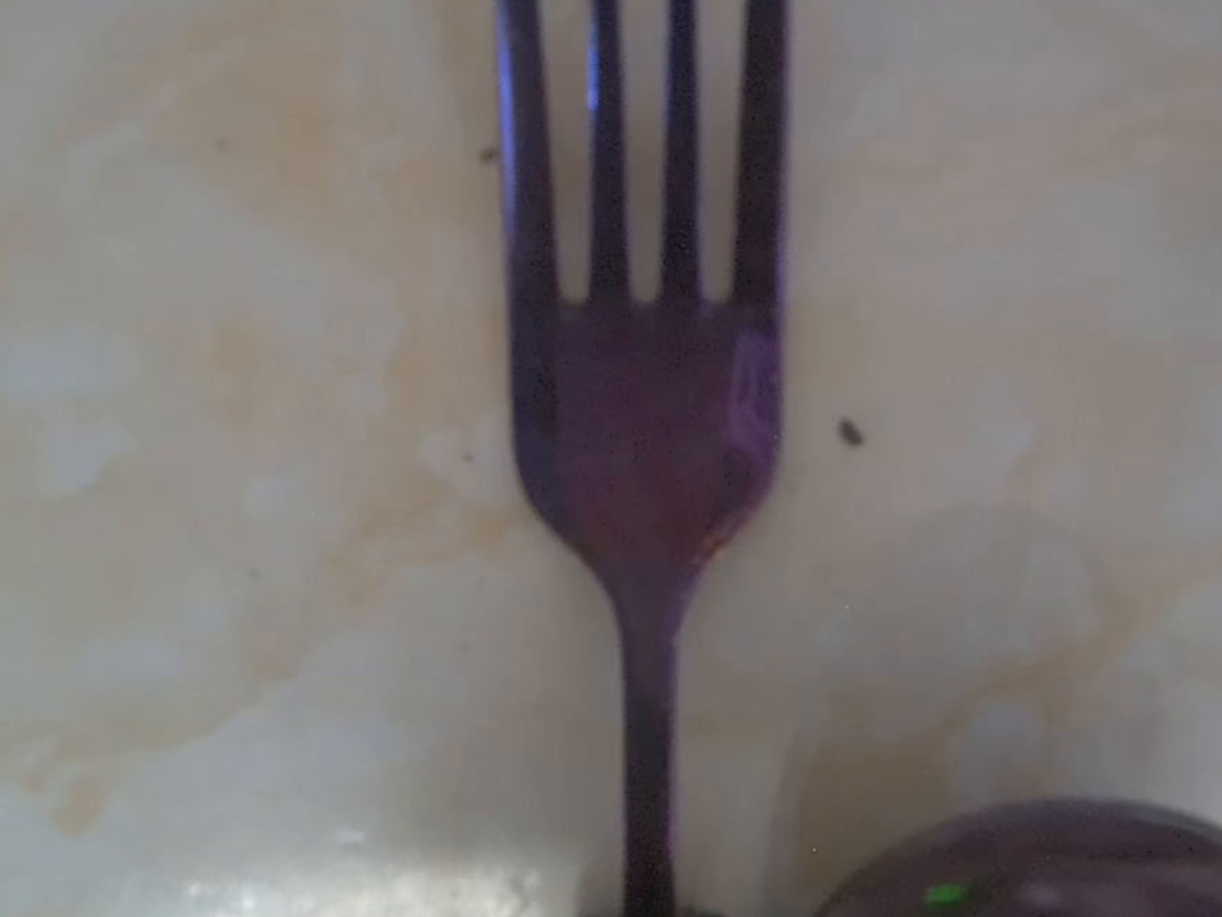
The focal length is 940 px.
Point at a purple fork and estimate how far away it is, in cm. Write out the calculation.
Pixel: (643, 384)
Opposite edges: (515, 433), (780, 428)
Size in the image = √((780 - 515)² + (433 - 428)²) = 265 px
Physical size ≈ 2.3 cm
Distance = focal length · physical size / size in the image = 940 · 2.3 / 265 = 8.2 cm
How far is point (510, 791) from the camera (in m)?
0.09
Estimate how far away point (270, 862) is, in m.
0.09
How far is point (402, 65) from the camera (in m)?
0.08
